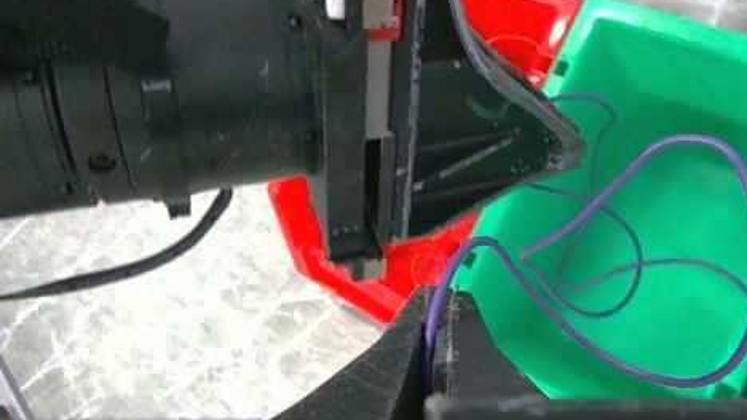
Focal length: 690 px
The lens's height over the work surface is 0.34 m.
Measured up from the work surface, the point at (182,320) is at 0.00 m.
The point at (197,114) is 0.23 m above the work surface.
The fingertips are 0.21 m off the work surface.
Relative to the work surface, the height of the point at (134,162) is 0.23 m.
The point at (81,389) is 0.00 m above the work surface.
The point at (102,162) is 0.24 m above the work surface.
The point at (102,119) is 0.24 m above the work surface.
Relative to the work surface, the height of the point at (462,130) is 0.15 m.
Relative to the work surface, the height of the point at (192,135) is 0.23 m.
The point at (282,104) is 0.21 m above the work surface.
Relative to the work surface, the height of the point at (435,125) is 0.16 m.
